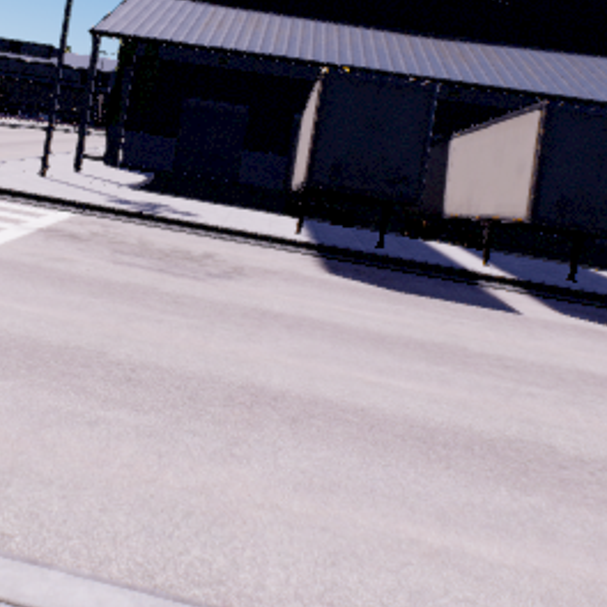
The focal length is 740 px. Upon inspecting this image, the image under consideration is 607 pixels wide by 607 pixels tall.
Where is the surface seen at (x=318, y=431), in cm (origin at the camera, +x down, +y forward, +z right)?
(119, 798, 8)

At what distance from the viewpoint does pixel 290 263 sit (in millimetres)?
17405

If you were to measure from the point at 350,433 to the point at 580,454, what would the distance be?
262 cm

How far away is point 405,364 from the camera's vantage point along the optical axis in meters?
11.1

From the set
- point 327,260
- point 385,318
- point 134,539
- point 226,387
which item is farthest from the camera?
point 327,260

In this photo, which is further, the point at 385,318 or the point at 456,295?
the point at 456,295

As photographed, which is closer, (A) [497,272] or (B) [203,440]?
(B) [203,440]

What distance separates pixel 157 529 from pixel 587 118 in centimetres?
1515

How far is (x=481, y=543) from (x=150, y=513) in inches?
102

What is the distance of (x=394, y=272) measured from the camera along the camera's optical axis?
19.0 meters

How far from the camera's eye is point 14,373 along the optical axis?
7536mm

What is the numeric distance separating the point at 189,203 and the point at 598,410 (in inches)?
592

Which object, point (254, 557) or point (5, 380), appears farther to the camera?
point (5, 380)

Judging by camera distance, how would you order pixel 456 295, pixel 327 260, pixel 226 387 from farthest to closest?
pixel 327 260, pixel 456 295, pixel 226 387

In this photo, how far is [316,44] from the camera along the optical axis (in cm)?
2753

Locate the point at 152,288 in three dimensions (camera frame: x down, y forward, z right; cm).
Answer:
(-27, 1232, -255)

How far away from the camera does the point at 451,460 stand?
8041mm

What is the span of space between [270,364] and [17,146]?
3383 centimetres

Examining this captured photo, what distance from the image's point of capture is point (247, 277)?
585 inches

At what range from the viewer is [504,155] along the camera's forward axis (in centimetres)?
1977

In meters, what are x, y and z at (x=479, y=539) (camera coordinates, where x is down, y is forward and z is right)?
(1.72, 6.62, 1.27)

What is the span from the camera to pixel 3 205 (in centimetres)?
1761

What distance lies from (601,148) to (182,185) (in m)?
19.3
